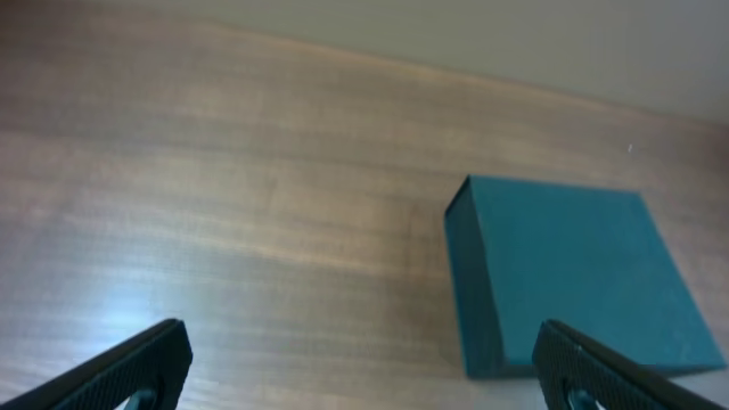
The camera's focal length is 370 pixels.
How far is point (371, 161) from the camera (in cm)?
47.5
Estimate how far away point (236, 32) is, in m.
0.57
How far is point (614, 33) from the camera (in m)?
0.54
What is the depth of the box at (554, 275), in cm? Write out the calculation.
Physical size ≈ 21.2 cm
Endpoints: (452, 277), (677, 273)
Size in pixels = √((677 - 452)² + (277 - 273)²) = 225 px
Depth = focal length × physical size / size in pixels = 370 × 21.2 / 225 = 34.9 cm
